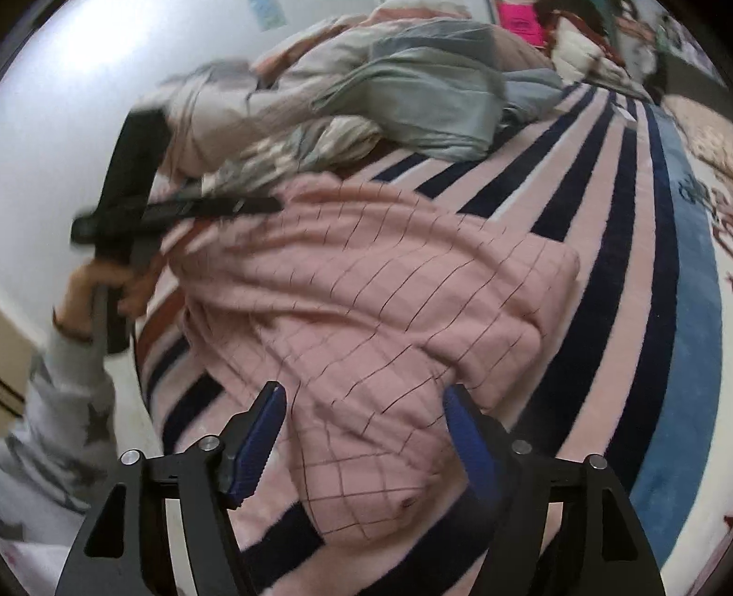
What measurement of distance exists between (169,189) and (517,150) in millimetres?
931

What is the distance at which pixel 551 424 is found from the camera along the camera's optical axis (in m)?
0.129

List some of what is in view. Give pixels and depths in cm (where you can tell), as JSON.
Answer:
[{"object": "blanket", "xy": [616, 229]}, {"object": "pants", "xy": [368, 299], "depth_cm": 15.7}]

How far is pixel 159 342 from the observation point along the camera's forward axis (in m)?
0.268

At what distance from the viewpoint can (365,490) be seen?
0.106m

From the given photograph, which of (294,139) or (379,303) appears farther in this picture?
(294,139)

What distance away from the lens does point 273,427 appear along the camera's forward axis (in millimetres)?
96

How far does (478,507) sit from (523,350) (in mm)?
88

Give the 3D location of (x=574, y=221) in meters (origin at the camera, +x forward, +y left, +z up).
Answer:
(0.222, -0.203, 0.077)

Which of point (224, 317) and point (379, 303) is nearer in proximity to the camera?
point (379, 303)

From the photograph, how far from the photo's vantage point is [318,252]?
19.3 centimetres

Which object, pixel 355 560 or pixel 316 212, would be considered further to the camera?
pixel 316 212

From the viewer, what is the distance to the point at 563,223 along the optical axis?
0.735 feet

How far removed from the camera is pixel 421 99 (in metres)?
0.329

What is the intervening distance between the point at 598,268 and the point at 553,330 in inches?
3.36

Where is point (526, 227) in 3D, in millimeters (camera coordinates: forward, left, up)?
(232, -147, 66)

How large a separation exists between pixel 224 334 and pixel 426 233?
6.67 inches

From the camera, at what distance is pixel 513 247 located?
163 mm
